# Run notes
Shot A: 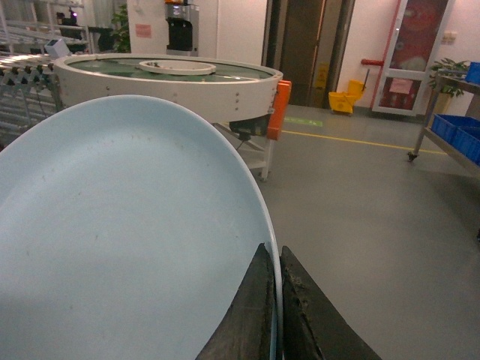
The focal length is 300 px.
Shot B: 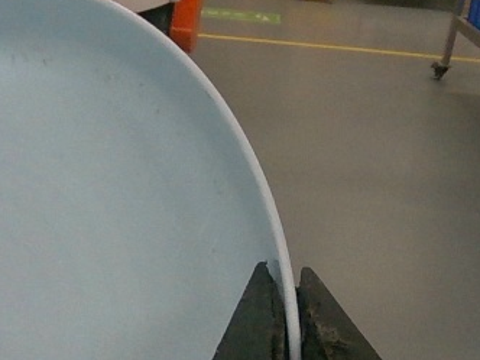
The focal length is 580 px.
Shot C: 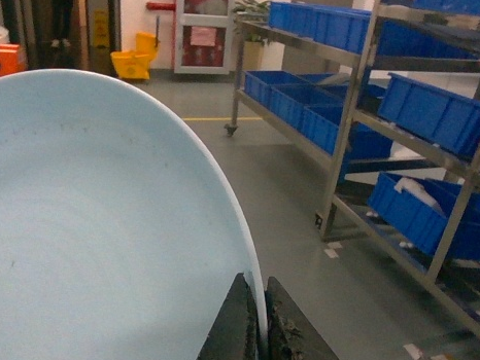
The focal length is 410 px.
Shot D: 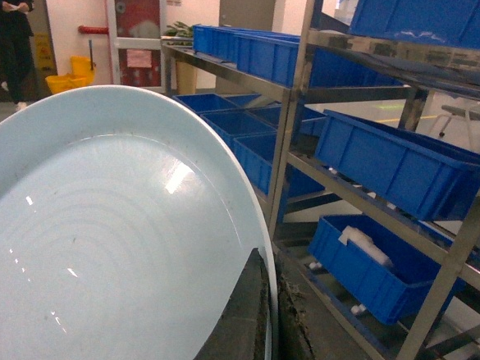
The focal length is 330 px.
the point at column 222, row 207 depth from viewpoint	11.4 cm
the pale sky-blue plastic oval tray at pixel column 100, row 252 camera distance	12.7 cm
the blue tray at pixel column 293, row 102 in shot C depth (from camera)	247.5 cm
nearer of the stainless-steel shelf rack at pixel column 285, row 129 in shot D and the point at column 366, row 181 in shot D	the point at column 366, row 181 in shot D
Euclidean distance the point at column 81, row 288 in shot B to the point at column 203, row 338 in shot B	3.7 cm
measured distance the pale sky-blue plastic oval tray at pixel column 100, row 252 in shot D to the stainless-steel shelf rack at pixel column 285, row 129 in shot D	117.8 cm
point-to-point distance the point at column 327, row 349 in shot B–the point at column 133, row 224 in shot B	6.0 cm
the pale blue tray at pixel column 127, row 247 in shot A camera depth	13.1 cm
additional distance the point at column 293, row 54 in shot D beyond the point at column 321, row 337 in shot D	114.7 cm
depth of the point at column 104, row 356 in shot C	11.2 cm
